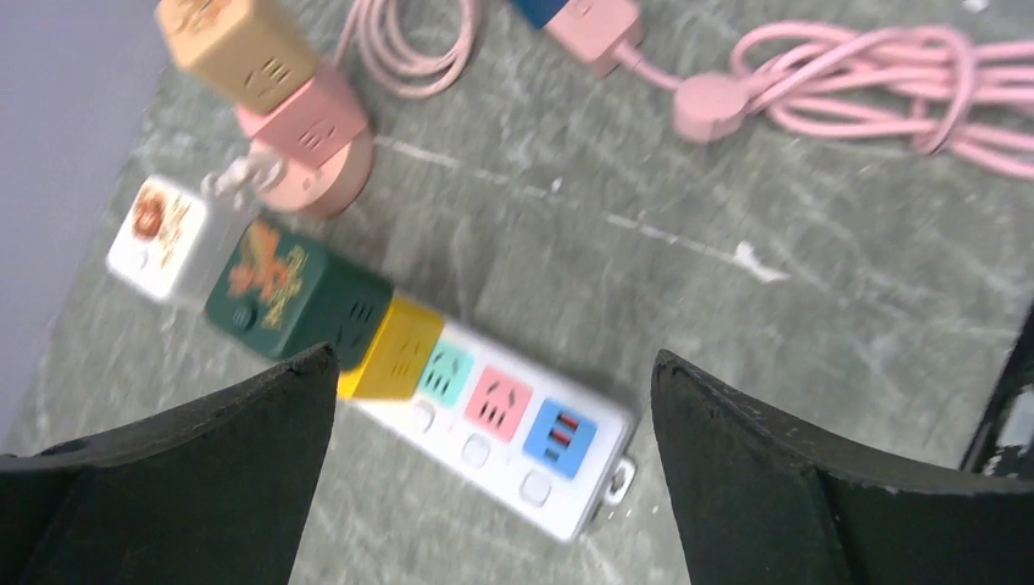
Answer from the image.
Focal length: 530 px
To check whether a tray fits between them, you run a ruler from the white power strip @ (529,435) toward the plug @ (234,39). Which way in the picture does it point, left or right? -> left
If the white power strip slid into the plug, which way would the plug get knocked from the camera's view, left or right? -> left
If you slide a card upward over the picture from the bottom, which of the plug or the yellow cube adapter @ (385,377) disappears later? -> the plug
